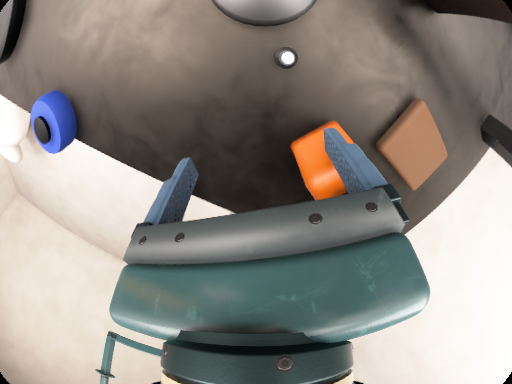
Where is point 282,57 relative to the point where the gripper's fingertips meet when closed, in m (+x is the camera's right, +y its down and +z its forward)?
(0.024, -0.093, -0.005)

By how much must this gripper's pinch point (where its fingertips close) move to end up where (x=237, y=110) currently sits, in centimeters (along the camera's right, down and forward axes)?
(-2.1, -5.9, 4.9)

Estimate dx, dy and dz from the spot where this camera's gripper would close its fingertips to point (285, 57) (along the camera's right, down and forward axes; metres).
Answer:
(0.027, -0.094, -0.005)

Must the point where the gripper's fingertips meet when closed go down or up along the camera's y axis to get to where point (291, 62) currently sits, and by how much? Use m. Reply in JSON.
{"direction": "up", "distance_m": 0.090}

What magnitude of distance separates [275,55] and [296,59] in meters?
0.021

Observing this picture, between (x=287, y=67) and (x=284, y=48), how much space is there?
0.020m

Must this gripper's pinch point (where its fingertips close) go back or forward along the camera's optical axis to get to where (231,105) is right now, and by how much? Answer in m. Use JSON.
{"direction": "forward", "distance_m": 0.045}

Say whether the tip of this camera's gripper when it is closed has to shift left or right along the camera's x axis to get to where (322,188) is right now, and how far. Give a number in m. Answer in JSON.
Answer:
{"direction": "right", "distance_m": 0.056}

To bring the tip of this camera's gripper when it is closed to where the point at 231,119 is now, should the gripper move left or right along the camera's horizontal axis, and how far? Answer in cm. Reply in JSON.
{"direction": "left", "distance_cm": 2.9}

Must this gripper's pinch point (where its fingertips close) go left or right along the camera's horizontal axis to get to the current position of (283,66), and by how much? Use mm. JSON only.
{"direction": "right", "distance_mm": 27}

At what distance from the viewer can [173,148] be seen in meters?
0.229

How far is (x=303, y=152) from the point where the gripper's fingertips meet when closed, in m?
0.053

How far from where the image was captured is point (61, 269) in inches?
61.86

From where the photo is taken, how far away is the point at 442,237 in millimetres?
1286

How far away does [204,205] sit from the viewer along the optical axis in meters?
1.508

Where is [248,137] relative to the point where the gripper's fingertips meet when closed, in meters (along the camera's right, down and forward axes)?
(-0.010, -0.033, 0.072)

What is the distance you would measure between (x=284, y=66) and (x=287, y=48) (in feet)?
0.064

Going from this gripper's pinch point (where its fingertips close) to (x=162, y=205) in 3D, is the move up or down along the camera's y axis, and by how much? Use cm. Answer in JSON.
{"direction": "down", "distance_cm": 4.1}

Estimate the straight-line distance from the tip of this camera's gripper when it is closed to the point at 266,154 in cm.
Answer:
9.0

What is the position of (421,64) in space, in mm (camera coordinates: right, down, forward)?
(213, -164, 134)
